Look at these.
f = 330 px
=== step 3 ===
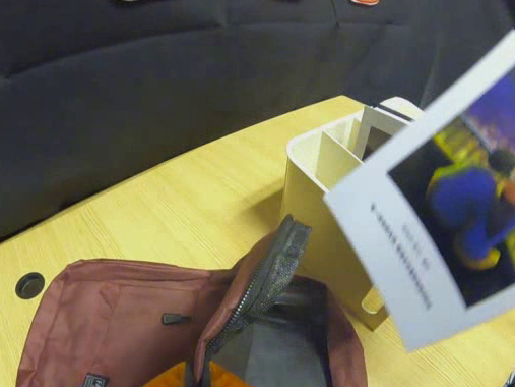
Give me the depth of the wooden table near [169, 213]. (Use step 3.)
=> 56.0 cm.
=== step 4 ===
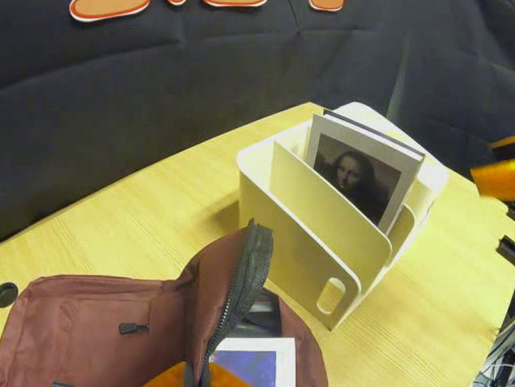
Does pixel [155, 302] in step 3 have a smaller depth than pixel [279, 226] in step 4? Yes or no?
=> Yes.
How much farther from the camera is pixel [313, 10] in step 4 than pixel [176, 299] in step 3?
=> 32.1 cm.
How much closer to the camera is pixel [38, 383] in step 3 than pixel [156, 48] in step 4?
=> 25.2 cm.
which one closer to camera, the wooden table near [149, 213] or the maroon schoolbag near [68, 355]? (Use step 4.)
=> The maroon schoolbag.
